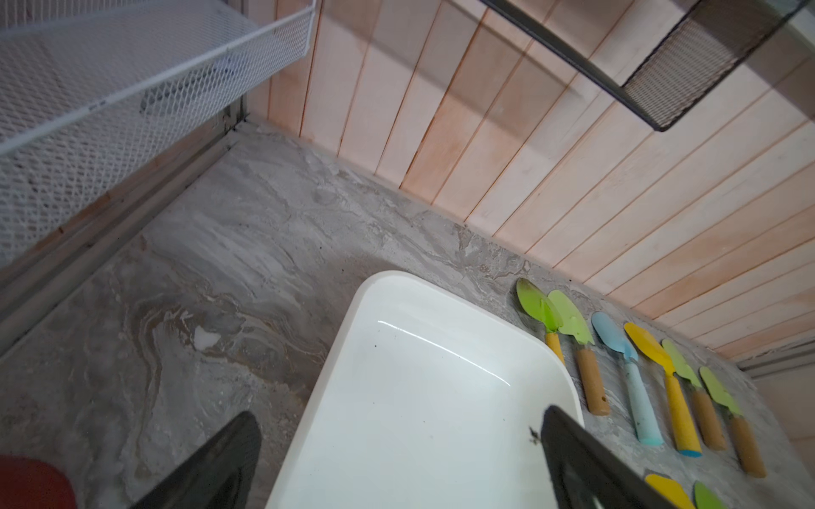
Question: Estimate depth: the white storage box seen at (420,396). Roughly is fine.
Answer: approximately 29 centimeters

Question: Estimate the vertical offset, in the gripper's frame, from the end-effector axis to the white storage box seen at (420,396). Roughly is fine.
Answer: down by 16 centimeters

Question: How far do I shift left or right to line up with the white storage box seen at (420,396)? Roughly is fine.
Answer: right by 2 centimeters

